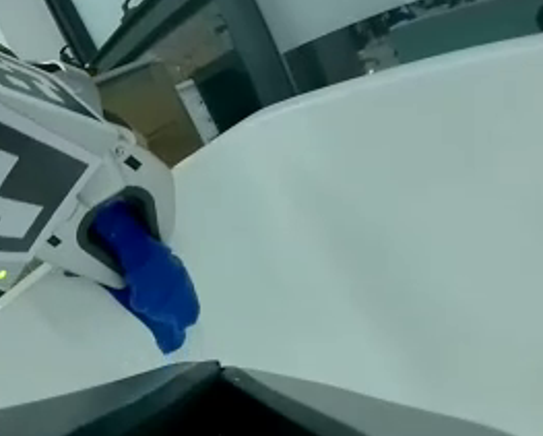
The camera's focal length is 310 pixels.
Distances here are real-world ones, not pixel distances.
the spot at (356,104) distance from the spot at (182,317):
11 in.
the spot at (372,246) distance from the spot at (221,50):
37 in.
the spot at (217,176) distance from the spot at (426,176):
9 in.
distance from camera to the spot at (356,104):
12 in.
